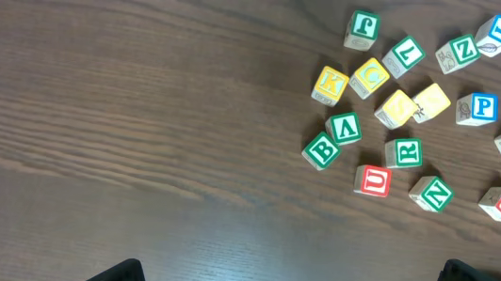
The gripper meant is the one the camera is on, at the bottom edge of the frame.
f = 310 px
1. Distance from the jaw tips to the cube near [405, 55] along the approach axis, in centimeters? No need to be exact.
29 cm
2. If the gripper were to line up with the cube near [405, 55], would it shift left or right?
right
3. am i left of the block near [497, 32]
yep
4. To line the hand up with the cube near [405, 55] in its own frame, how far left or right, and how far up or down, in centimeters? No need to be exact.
right: 13 cm / up: 4 cm
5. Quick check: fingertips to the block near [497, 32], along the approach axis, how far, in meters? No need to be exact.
0.31 m
